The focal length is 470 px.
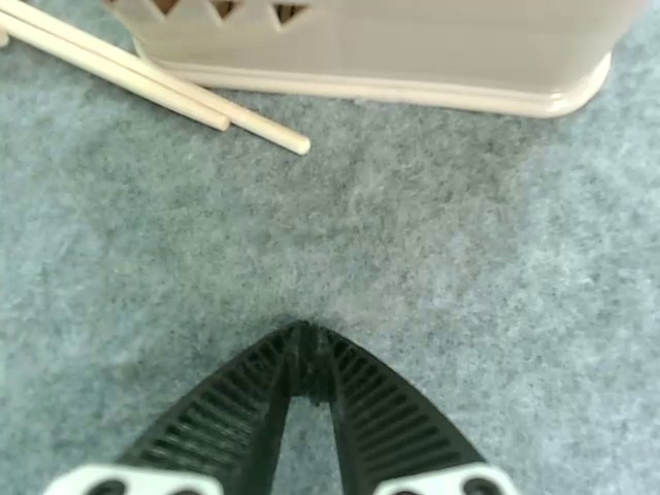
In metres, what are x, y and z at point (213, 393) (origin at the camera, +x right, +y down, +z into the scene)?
(-0.024, 0.032, 0.102)

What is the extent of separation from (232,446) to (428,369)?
0.243 feet

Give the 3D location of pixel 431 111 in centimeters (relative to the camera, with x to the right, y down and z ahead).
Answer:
(3.5, -4.4, 15.8)

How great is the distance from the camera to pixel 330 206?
0.512ft

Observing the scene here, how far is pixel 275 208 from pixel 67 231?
0.241 feet

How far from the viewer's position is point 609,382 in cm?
13.9

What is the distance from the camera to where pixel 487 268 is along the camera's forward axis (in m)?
0.148

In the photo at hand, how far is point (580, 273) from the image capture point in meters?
0.145

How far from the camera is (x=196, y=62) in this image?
16.6cm

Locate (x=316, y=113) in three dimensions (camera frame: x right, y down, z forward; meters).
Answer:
(-0.003, -0.044, 0.162)

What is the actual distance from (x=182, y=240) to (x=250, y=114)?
4.8cm

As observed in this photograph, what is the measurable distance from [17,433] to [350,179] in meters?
0.138

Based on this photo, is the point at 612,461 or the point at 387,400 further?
the point at 612,461

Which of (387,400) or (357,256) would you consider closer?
(387,400)

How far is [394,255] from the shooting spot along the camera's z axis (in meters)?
0.152

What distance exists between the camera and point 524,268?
14.7 cm

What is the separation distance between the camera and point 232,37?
0.150 metres

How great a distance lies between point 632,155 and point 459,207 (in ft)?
0.185

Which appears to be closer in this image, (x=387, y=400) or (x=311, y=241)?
(x=387, y=400)

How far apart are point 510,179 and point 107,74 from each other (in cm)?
14.2

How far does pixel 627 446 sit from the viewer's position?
5.33 inches
